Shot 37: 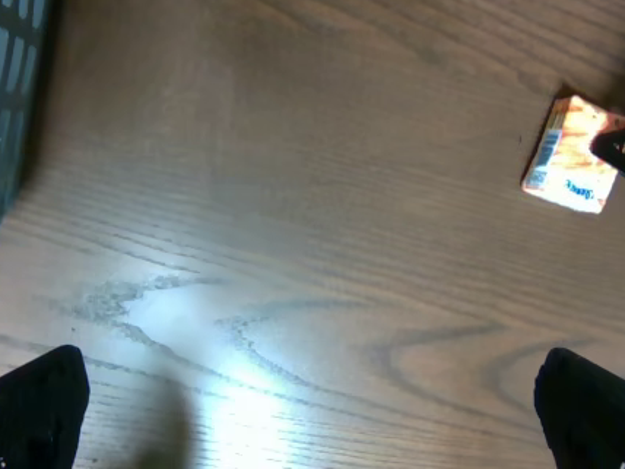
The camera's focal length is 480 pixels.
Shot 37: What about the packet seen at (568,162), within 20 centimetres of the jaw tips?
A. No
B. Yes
A
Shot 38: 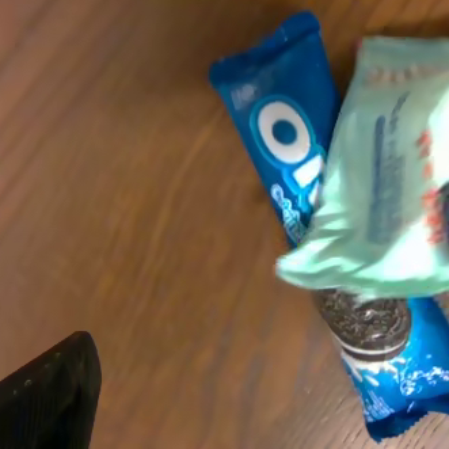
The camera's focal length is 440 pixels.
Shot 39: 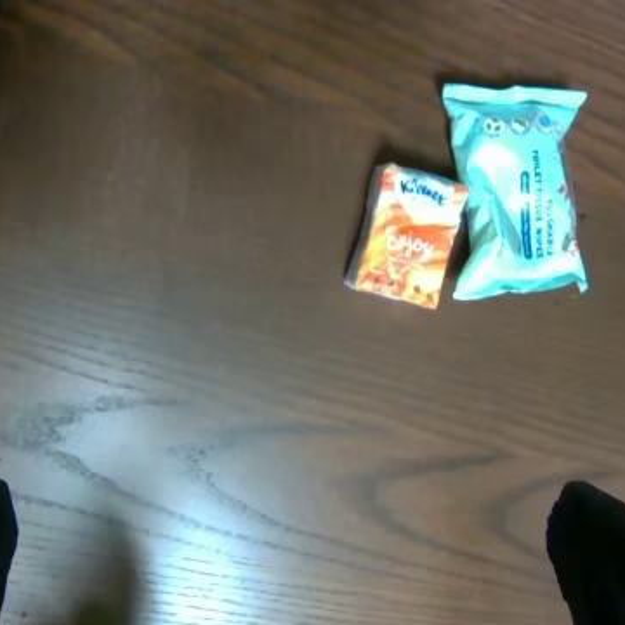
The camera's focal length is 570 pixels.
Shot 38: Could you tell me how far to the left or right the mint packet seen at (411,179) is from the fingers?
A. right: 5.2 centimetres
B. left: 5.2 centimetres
A
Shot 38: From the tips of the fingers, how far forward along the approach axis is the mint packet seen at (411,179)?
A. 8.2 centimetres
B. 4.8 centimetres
A
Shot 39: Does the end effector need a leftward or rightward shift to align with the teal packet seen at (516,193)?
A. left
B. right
B
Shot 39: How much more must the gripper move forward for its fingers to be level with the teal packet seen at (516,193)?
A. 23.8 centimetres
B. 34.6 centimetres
A
